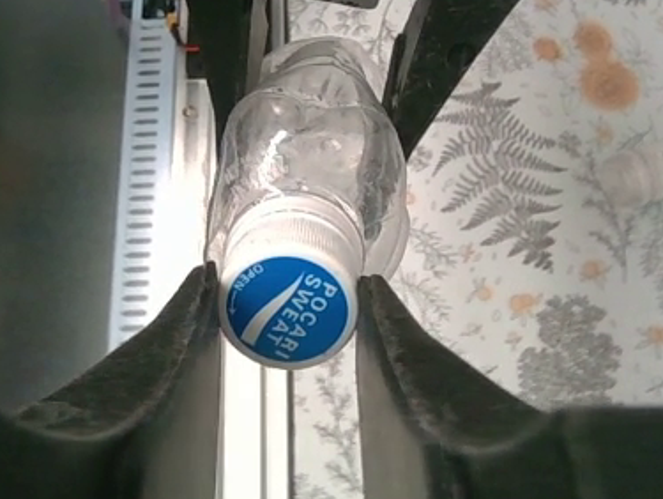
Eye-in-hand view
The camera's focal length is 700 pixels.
Between pixel <250, 232> and pixel <108, 379>, the one more in the foreground is pixel <108, 379>.
The distance from the camera to pixel <593, 312> is 51 centimetres.
Pixel <191, 131> sits 54 centimetres from the camera.
The distance between the lens and pixel <379, 298> is 13 centimetres.
In camera coordinates, pixel <158, 138> has a depth of 54 centimetres.
From the viewpoint of this photo, pixel <195, 430> is 8 centimetres away.
